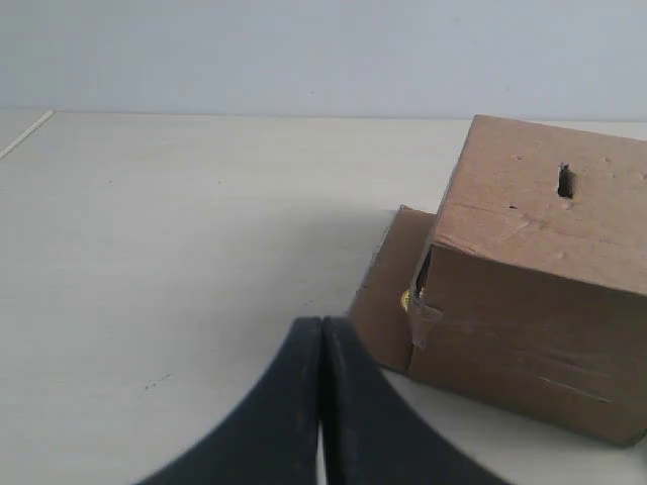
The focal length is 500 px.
### In this photo, does the box at column 536, row 314 lie less than 0.42 m from the point the shot was taken from?
A: No
B: Yes
B: Yes

### Is the surface at column 475, row 241 at a shallower depth than the surface at column 308, row 404?
A: No
B: Yes
A: No

### I wonder if the surface at column 127, row 391 is further away from the camera than the surface at column 368, row 74.
A: Yes
B: No
B: No

